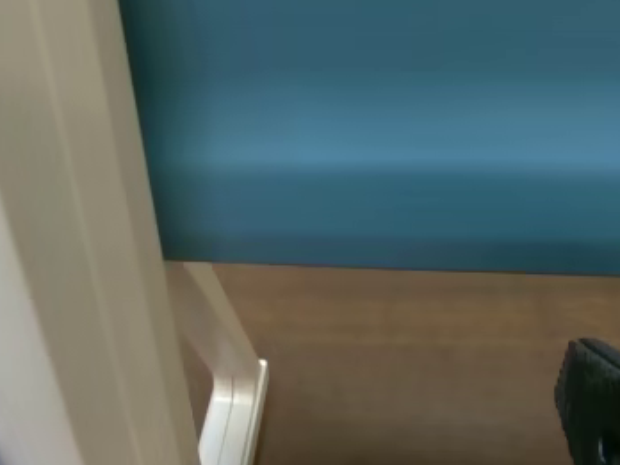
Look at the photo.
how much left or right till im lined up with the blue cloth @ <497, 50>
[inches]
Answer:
Right: 1.1 in.
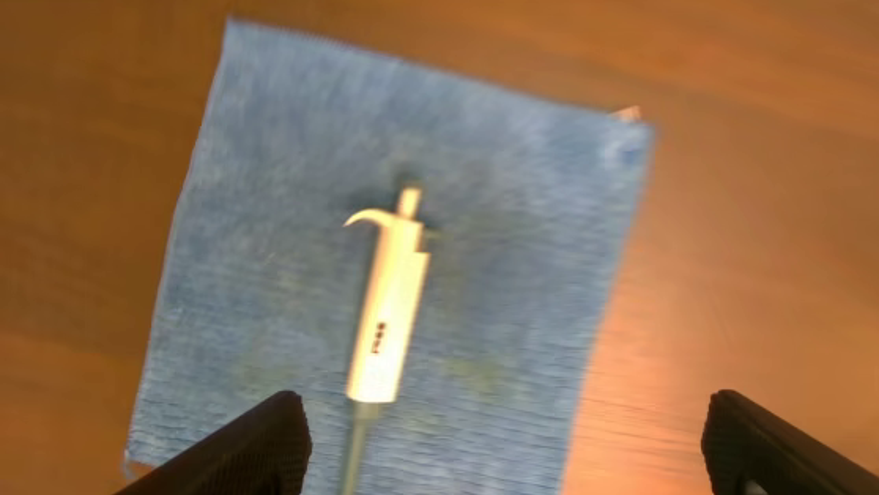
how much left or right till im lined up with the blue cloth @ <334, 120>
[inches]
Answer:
Left: 4.8 in.
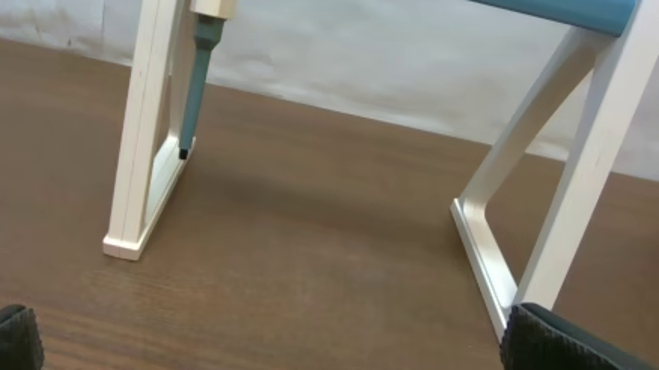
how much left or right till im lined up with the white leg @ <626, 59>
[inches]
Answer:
Right: 8.2 in.
